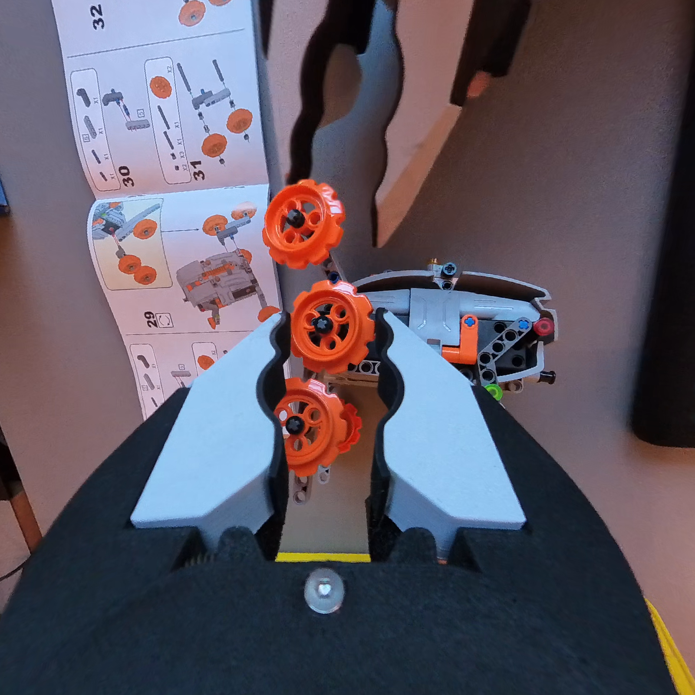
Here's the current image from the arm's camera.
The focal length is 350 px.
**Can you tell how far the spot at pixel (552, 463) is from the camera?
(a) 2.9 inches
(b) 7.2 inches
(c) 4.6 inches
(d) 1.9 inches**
(a)

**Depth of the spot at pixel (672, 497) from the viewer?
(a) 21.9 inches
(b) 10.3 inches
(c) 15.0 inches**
(b)

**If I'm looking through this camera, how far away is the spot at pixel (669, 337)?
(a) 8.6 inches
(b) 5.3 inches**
(a)

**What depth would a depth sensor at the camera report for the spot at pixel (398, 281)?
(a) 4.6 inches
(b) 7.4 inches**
(b)

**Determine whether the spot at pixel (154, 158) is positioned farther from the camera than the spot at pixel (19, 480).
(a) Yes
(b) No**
(b)

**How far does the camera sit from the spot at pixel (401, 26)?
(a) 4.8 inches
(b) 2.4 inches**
(a)

